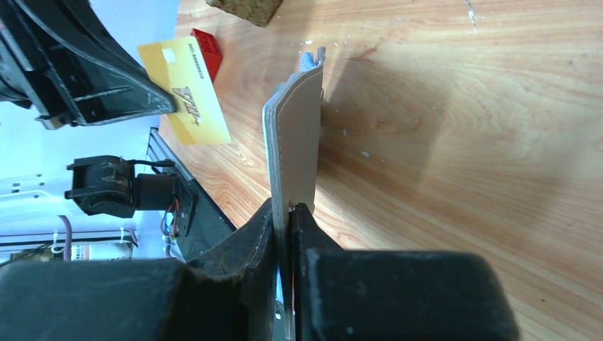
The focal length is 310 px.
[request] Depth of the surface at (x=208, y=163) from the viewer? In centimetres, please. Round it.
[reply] Roughly 44 cm from the viewpoint.
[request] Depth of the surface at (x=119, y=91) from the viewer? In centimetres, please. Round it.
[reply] Roughly 24 cm from the viewpoint.
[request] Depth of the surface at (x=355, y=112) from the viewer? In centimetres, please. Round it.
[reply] Roughly 22 cm from the viewpoint.
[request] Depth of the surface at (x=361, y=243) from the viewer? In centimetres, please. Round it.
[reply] Roughly 21 cm from the viewpoint.
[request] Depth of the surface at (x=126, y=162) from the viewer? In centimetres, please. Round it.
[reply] Roughly 49 cm from the viewpoint.
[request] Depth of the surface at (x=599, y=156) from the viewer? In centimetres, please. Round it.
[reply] Roughly 12 cm from the viewpoint.
